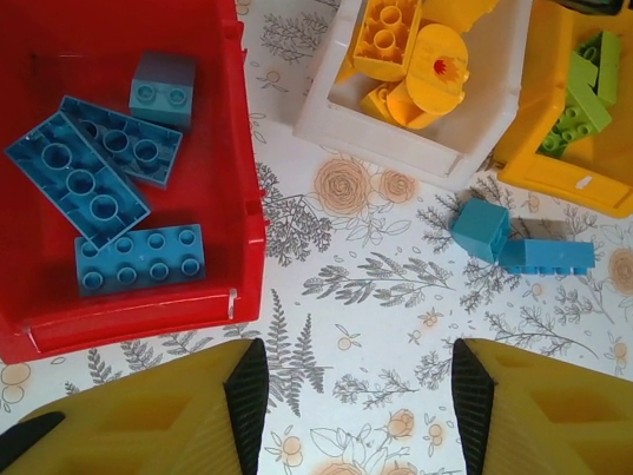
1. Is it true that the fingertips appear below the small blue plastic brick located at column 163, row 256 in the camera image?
yes
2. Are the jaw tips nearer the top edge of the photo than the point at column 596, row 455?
yes
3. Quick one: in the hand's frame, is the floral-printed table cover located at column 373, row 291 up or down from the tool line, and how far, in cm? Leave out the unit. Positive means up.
-12.3
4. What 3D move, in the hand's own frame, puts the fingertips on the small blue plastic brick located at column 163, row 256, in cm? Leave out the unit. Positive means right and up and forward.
[-10.5, -6.9, 14.0]
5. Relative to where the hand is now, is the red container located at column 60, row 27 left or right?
left
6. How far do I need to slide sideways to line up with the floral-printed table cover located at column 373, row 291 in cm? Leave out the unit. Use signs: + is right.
1.2
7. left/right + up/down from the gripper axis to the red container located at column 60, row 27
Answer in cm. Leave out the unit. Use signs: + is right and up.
[-15.4, 4.6]
